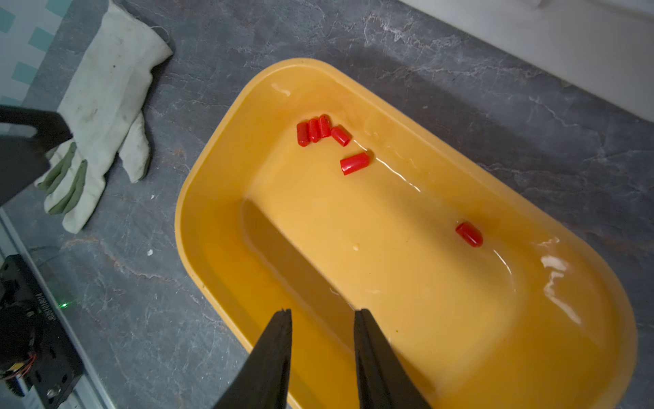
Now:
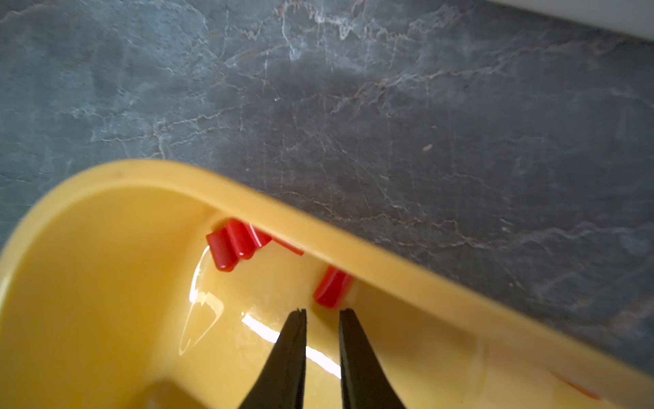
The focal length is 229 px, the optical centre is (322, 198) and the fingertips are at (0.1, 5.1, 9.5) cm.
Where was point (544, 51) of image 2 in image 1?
[499, 70]
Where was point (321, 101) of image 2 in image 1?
[375, 71]
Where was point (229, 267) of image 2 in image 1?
[304, 143]
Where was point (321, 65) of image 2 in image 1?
[380, 52]
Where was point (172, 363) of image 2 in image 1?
[256, 192]
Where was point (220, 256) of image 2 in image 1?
[302, 135]
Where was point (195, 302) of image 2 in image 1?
[279, 162]
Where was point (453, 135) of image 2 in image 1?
[440, 103]
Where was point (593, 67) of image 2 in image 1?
[522, 83]
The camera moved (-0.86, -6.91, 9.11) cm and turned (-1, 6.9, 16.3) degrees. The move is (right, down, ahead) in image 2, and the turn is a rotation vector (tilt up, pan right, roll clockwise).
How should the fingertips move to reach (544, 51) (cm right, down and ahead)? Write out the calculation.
Match in image 1: (499, 70)
Lens distortion: small
With the camera's turn undone = (499, 70) rotated by (1, -6.9, -16.3) degrees = (421, 36)
Parallax in x = 421 − 544 = -123 px
Pixels from centre = 421 − 322 = 99 px
Depth = (focal length × move right − pixels from centre × move ahead) ÷ parallax = (229 × (-0.86) − 99 × 9.11) ÷ (-123) = (-196.94 − 901.89) ÷ (-123) = -1098.83 ÷ (-123) = 8.9 cm
Right of the camera ≈ 8.7 cm
Down from the camera ≈ -5.3 cm
Offset = (right, down, depth) − fingertips = (8.7, -5.3, 8.9) − (0.1, 5.1, 9.5) = (8.6, -10.4, -0.6) cm
Between the fingers? no
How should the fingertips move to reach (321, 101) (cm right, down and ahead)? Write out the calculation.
Match in image 1: (375, 71)
Lens distortion: small, but non-square pixels can throw off triangulation
Depth ≈ 10.9 cm
Right of the camera ≈ 0.0 cm
Down from the camera ≈ -4.3 cm
Offset = (right, down, depth) − fingertips = (0.0, -4.3, 10.9) − (0.1, 5.1, 9.5) = (-0.1, -9.4, 1.4) cm
Between the fingers? no
